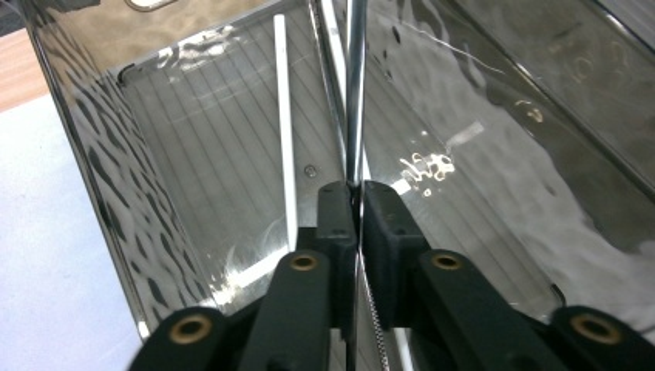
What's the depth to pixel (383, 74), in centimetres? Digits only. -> 21.1
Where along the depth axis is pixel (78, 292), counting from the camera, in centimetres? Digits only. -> 17.0
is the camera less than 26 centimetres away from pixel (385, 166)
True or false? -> True.
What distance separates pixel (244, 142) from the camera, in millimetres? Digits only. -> 196
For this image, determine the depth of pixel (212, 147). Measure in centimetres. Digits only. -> 19.6
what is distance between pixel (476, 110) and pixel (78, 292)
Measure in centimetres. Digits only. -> 21.6
